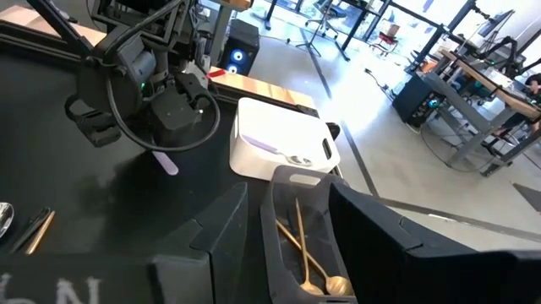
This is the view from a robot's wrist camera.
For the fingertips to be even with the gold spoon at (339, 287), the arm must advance 19.4 cm.
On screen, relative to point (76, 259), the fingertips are higher.
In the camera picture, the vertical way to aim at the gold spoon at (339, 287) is down.
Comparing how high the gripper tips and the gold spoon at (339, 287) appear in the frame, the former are higher.
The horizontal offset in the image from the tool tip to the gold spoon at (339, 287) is 8.8 cm to the right.
